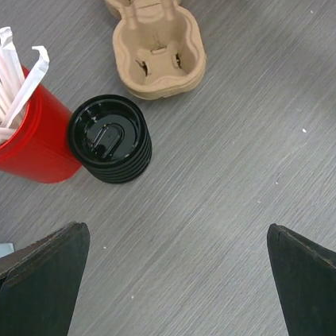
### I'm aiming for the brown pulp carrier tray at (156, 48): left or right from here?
The brown pulp carrier tray at (156, 48)? left.

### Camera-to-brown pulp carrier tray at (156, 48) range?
Somewhere near 41 centimeters.

